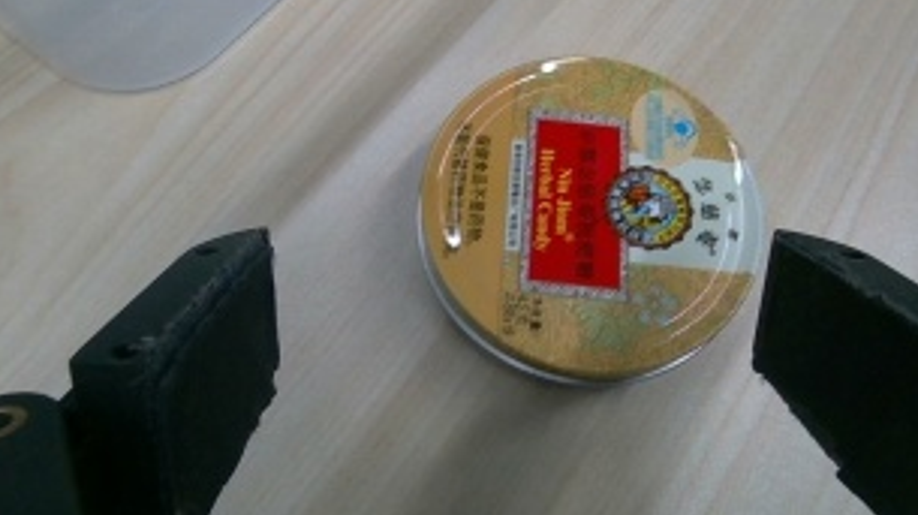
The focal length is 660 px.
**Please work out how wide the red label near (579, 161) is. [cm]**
about 1.5 cm

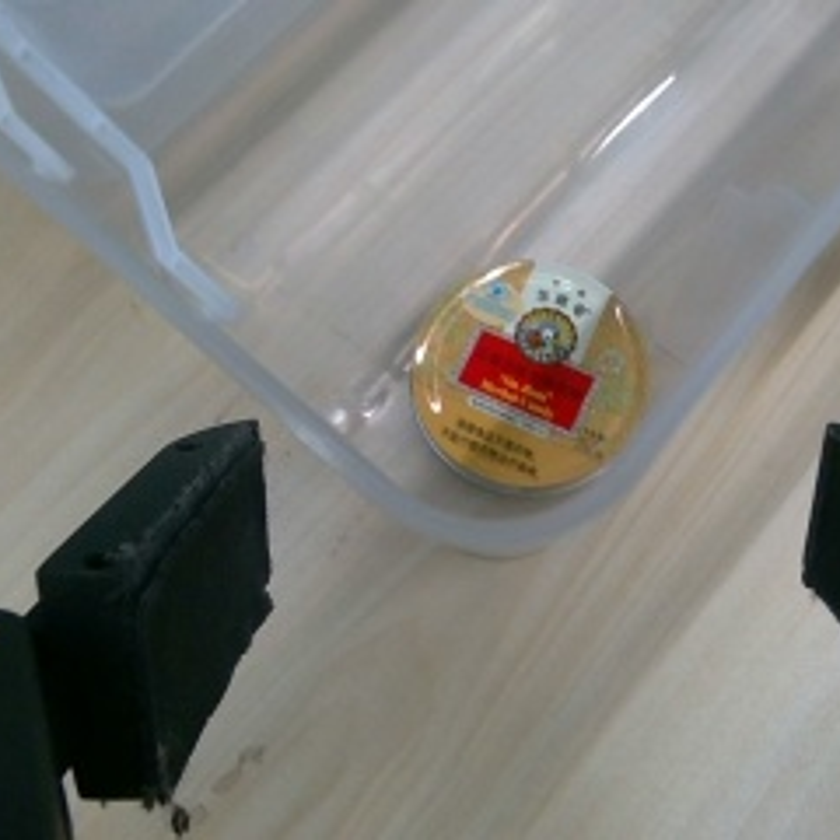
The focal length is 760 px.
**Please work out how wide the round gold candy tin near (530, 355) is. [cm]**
about 7.0 cm

